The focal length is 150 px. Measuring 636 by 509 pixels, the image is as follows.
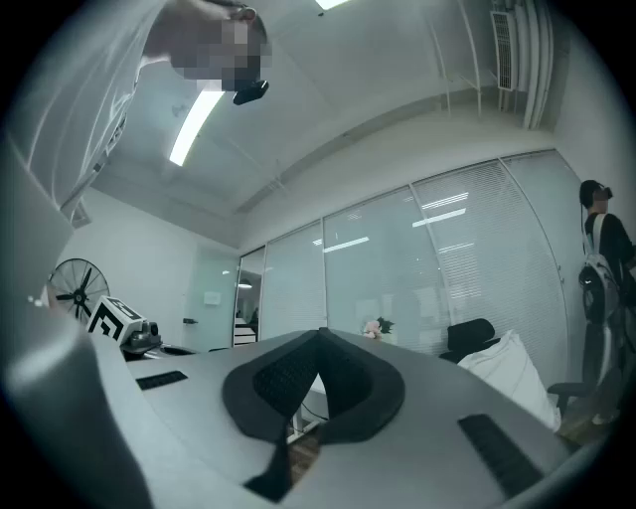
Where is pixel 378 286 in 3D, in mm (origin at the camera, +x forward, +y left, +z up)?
(1232, -513, -264)

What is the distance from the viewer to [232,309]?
7.918 feet

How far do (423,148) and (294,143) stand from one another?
175.2 cm

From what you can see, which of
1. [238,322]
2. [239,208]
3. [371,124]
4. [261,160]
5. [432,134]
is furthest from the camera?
[239,208]

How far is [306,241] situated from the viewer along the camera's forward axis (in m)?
1.886

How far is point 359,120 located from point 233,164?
2101 millimetres

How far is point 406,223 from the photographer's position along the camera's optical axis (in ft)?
4.075

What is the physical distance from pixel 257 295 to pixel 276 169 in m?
2.069

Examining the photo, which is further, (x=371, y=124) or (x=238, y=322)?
(x=238, y=322)

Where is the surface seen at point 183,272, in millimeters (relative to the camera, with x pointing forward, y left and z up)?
(1865, 2109, -259)

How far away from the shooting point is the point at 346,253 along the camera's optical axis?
1513 millimetres

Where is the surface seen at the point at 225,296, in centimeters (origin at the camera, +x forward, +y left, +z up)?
(236.9, 166.2, -72.0)

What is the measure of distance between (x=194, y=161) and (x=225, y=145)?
2.243ft

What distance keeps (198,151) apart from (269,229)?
1808mm

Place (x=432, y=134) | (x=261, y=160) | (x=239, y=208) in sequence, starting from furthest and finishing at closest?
(x=239, y=208) > (x=261, y=160) > (x=432, y=134)

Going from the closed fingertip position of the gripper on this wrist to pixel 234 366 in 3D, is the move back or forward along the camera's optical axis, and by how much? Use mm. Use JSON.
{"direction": "back", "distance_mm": 52}

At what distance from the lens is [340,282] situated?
4.745 feet

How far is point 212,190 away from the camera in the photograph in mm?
2512

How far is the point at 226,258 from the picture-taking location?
256.8 centimetres

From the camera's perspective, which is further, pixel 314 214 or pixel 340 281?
pixel 314 214

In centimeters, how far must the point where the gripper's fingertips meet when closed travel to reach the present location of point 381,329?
94.8

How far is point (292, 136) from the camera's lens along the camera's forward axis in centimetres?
184.6

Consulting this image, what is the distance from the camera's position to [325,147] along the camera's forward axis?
6.776ft

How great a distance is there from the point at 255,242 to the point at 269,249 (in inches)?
19.71

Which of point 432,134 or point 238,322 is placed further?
point 238,322

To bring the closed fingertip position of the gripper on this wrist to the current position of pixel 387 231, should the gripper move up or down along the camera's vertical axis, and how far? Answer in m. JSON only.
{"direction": "up", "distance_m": 0.290}

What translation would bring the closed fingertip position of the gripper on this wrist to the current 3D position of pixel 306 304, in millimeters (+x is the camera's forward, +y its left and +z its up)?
(1478, 125, -475)
